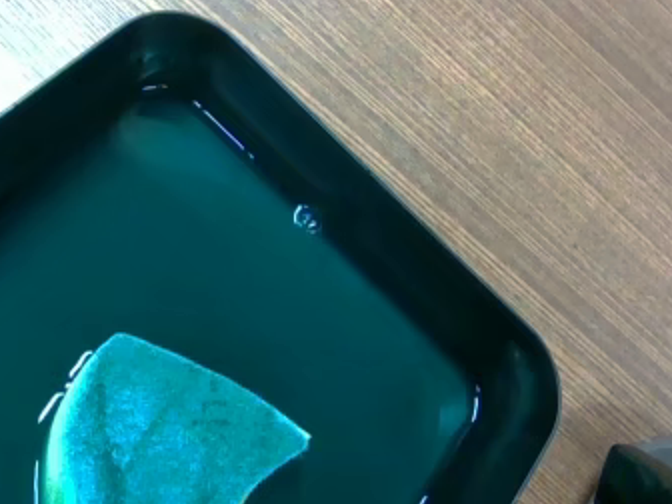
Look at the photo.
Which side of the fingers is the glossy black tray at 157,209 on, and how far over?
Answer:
left: 4.1 cm
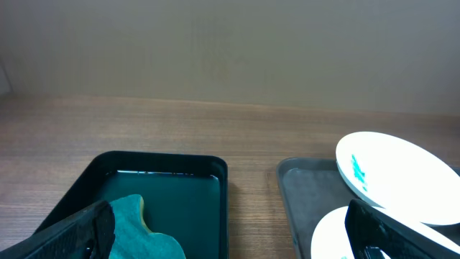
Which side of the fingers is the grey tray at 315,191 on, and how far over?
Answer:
right: 12.9 cm
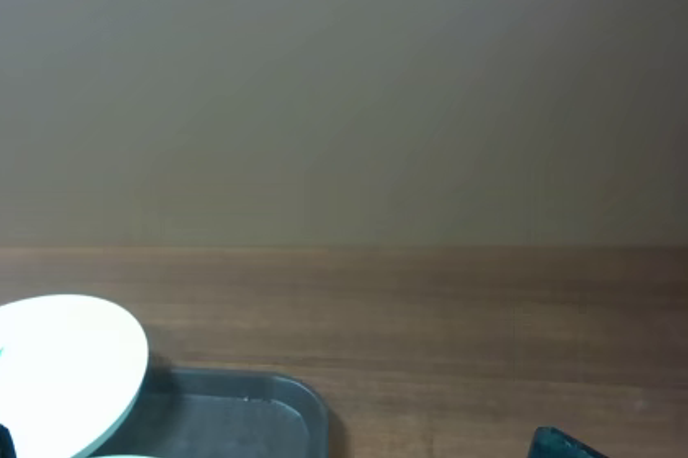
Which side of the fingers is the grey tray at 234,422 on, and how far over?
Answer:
left: 2.7 cm
